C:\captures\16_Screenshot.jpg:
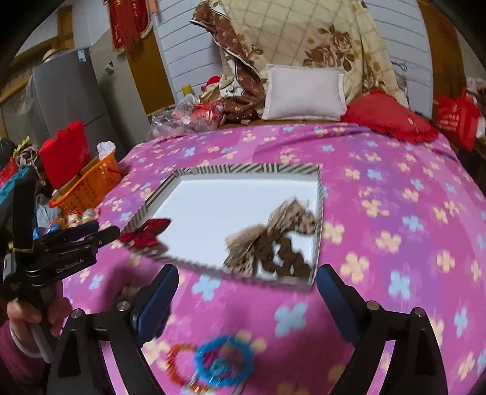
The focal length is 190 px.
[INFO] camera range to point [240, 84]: 0.796 m
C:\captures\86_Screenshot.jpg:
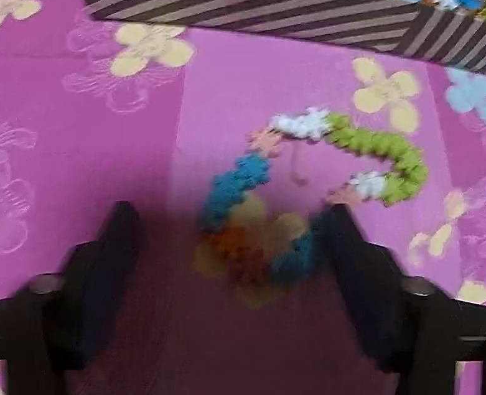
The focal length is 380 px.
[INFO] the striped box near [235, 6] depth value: 0.143 m
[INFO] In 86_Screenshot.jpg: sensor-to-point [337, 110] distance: 0.152 m
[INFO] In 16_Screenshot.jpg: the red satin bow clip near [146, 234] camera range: 0.276 m
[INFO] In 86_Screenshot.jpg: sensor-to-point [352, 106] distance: 0.154 m
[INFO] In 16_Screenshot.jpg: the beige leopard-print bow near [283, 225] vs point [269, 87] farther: Point [269, 87]
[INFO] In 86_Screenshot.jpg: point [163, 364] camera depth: 0.115 m
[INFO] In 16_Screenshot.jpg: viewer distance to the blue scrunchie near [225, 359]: 0.156 m
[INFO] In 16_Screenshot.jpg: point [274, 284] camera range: 0.191 m
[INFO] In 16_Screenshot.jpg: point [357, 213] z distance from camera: 0.262 m
